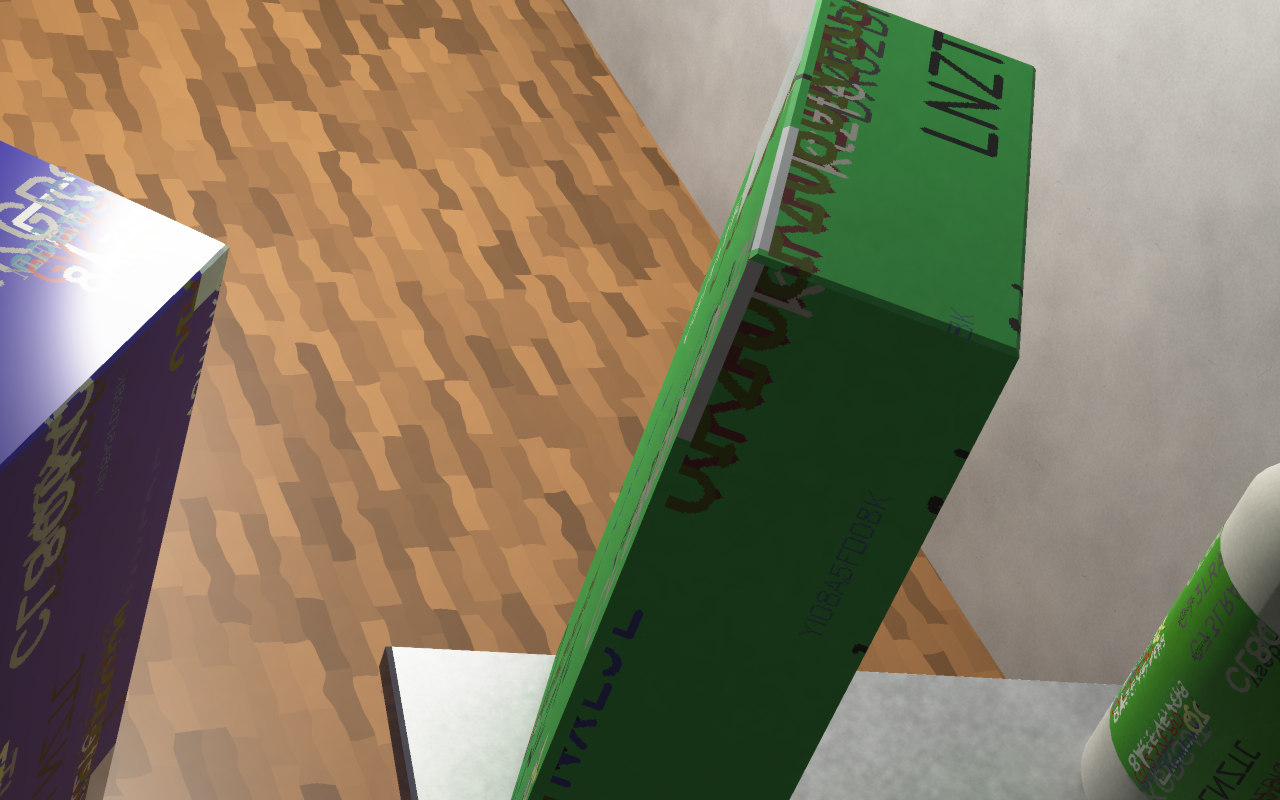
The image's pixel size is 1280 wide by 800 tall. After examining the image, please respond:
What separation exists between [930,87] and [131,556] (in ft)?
0.78

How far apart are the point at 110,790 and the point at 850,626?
1.106 feet

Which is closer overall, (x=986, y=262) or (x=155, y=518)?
(x=986, y=262)

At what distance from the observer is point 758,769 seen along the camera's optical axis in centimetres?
33.5

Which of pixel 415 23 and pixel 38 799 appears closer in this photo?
pixel 38 799

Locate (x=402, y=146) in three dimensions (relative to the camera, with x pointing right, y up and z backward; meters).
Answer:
(-0.098, 0.105, -0.889)

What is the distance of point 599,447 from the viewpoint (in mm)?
775

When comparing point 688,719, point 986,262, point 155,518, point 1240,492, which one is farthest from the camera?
point 1240,492

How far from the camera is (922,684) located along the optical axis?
1.552 feet

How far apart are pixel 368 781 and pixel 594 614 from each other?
0.29m

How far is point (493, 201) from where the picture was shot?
0.88 meters

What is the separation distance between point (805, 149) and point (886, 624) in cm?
45.7

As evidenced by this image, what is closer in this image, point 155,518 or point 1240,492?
point 155,518

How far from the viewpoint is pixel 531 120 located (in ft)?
3.07

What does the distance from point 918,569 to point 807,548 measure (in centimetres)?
47.5

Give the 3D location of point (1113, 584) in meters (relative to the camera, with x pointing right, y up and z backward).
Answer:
(0.152, -0.059, -0.694)

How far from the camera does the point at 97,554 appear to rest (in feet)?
1.52

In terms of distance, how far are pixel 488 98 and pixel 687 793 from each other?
2.079 feet

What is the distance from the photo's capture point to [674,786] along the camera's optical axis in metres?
0.34

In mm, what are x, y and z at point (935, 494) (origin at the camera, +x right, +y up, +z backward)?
(41, -13, -300)

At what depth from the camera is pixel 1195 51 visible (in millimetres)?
655

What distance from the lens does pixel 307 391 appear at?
750mm

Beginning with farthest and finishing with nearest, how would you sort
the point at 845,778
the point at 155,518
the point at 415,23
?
1. the point at 415,23
2. the point at 155,518
3. the point at 845,778
